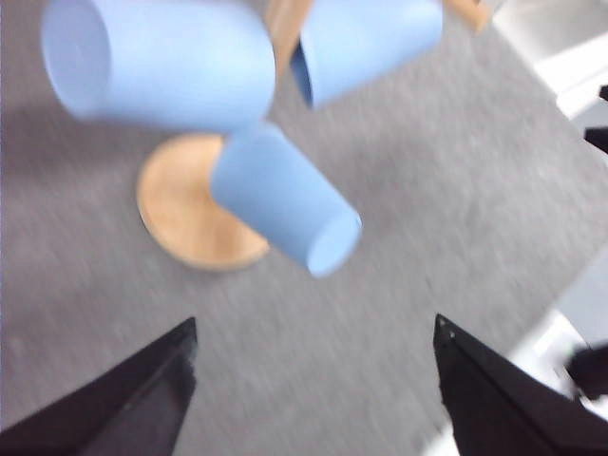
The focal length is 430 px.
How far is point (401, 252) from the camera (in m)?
0.545
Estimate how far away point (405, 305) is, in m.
0.513
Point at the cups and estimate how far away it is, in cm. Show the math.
Location: (284, 200)
Opposite edges: (225, 144), (343, 261)
Size in pixels = sqrt((343 - 225)**2 + (261 - 144)**2) = 166 px
Real size ~ 13.0 cm
Distance from the camera = focal length * real size / size in pixels = 430 * 13.0 / 166 = 33.7 cm
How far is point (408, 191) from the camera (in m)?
0.595
